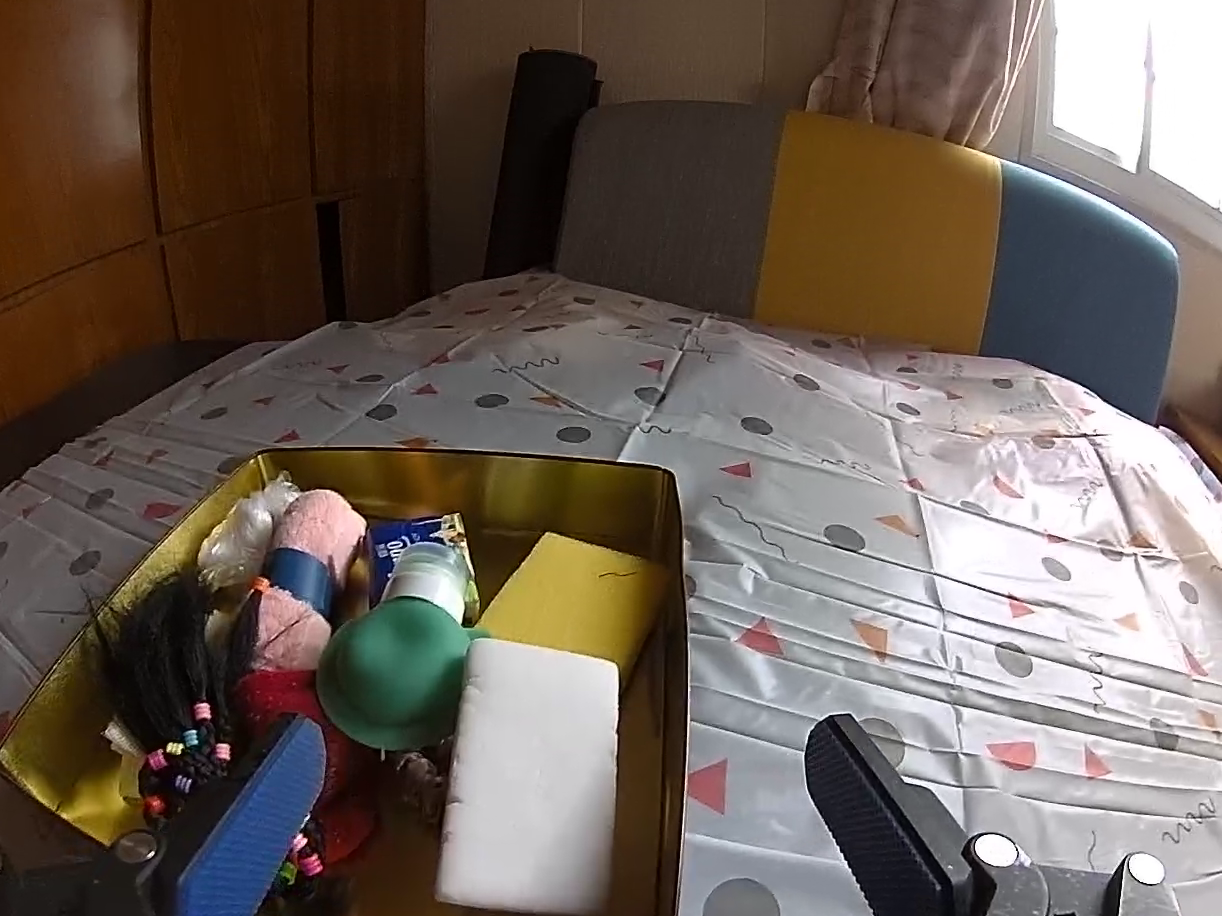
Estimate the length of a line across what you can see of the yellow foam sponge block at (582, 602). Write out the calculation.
Real span ≈ 7.1 cm
Edges: (509, 578), (651, 626)
Span in pixels = √((651 - 509)² + (626 - 578)²) = 150 px
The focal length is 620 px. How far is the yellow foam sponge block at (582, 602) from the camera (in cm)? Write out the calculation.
Distance from the camera = focal length × real span / span in pixels = 620 × 7.1 / 150 = 29.3 cm
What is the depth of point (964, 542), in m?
0.395
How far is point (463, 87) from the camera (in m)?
1.173
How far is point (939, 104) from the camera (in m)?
0.705
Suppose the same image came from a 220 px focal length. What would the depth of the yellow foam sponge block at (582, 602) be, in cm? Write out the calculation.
Distance from the camera = focal length × real span / span in pixels = 220 × 7.1 / 150 = 10.4 cm
